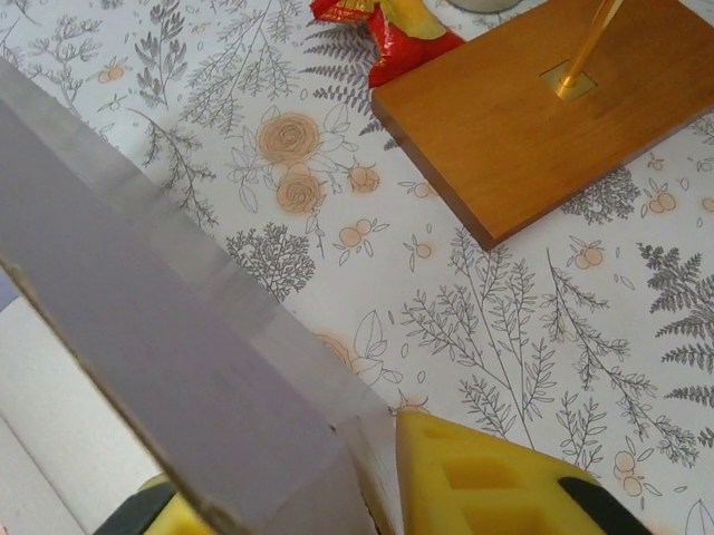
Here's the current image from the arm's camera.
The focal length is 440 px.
> Can you estimate how far the brass rod at <591, 39> is from the red wrapper at <385, 33>? Use mm. Just the number.
114
> Can you estimate how far the surface at <421, 440> is from the floral cloth at <502, 323>? Use mm. Just the number.
167
> Can you estimate how far the surface at <547, 205> is from the surface at <234, 280>? Use mm. Just the number.
176
> Can you estimate how far the surface at <546, 320> is from the surface at <311, 41>? Use mm. Just the number.
243
> Can you estimate how far the surface at <52, 41> is from the surface at <499, 130>? Use mm. Just the number.
324
